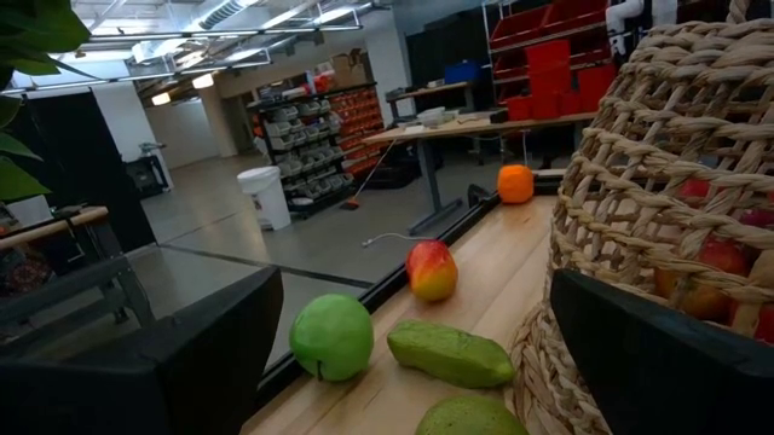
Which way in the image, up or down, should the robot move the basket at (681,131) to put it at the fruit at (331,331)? down
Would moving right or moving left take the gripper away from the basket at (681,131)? left
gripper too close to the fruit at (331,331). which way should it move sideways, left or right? right
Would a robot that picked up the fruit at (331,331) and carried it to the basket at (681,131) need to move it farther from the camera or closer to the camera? closer
